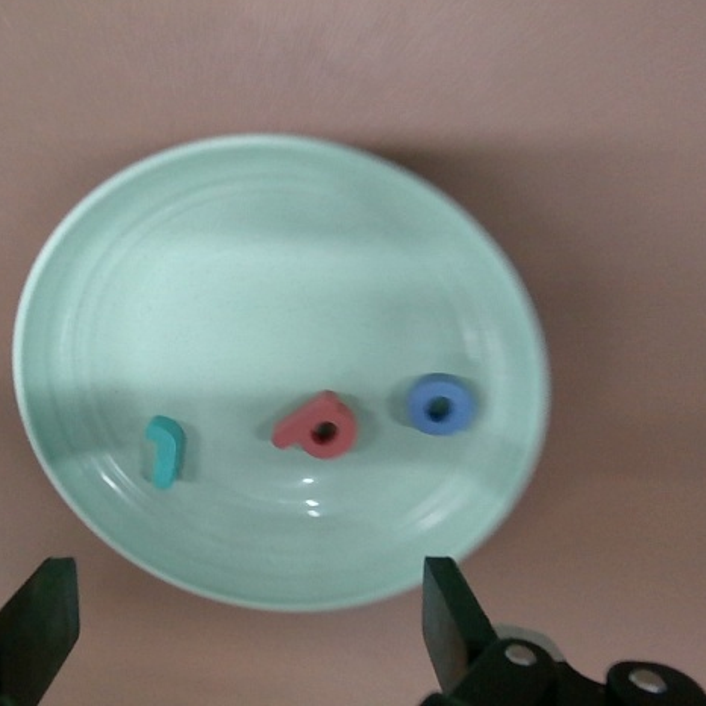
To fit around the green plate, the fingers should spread 8 inches.
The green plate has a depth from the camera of 8 inches.
